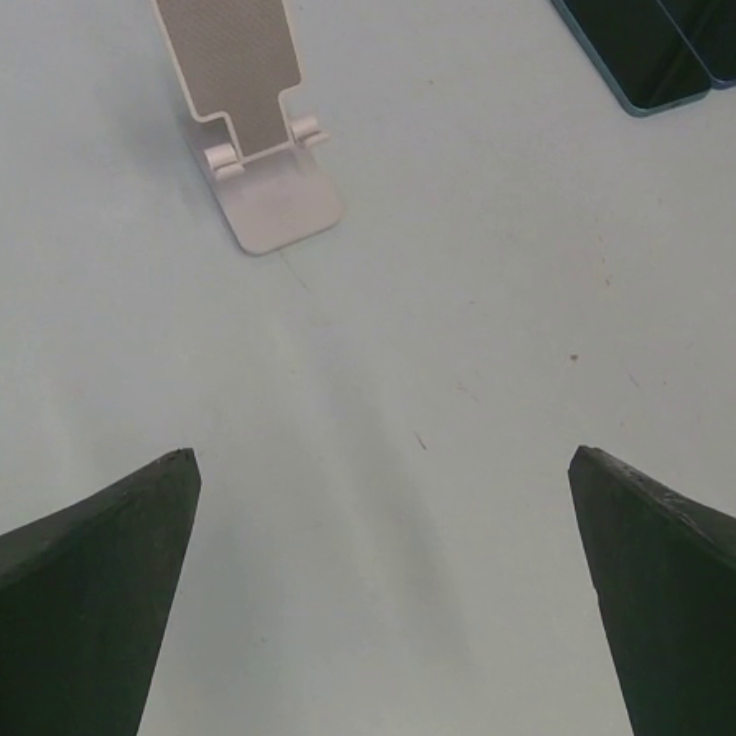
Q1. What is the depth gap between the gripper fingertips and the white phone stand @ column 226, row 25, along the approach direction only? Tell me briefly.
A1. 9.9 inches or so.

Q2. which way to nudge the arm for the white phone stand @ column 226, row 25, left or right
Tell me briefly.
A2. Left, I think.

